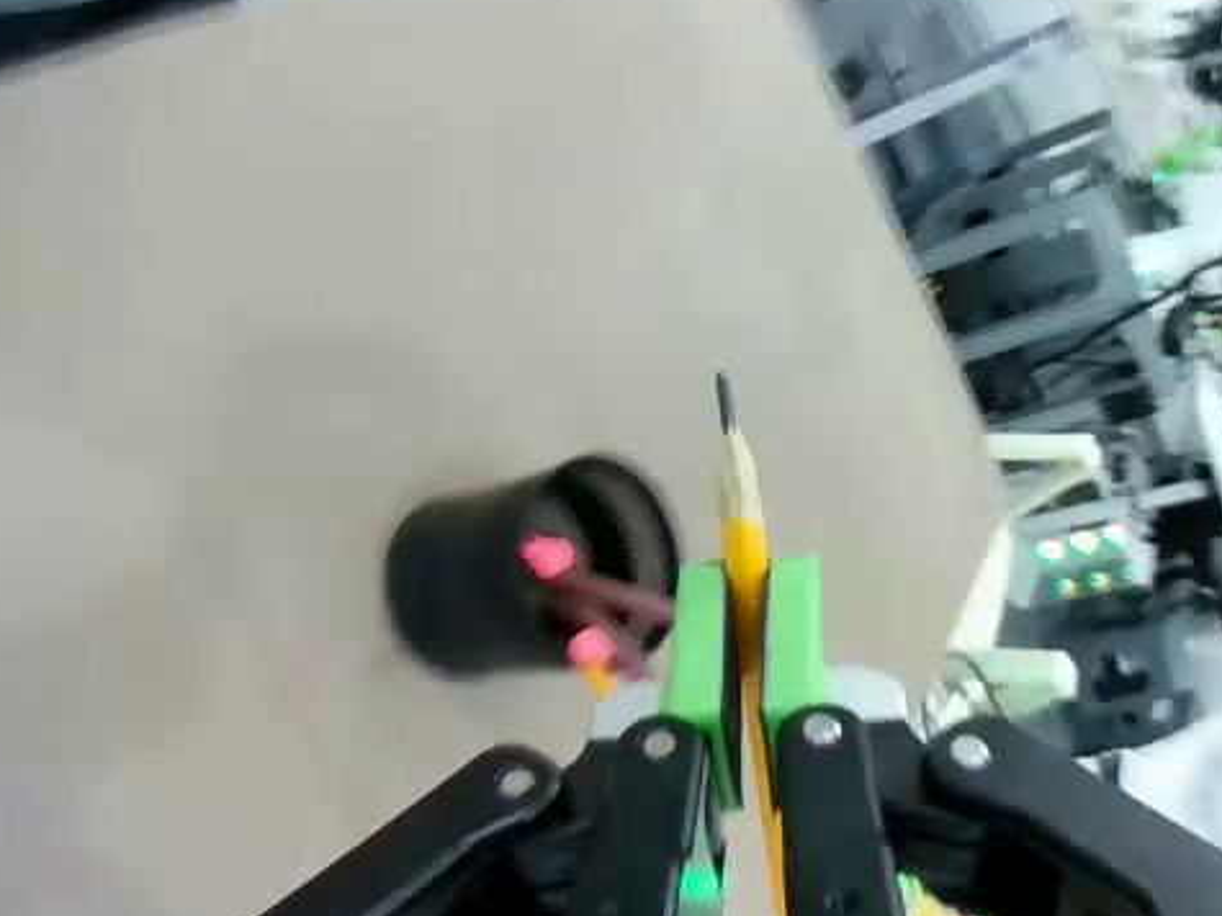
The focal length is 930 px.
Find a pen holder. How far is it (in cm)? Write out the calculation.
Pixel: (469, 608)
Opposite edges: (506, 484), (558, 664)
Apparent size = sqrt((558 - 506)^2 + (664 - 484)^2) = 187 px
True size: about 7.1 cm
Distance = focal length * true size / apparent size = 930 * 7.1 / 187 = 35.3 cm
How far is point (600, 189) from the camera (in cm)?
53.7
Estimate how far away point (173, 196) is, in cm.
33.1
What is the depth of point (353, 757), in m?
0.338
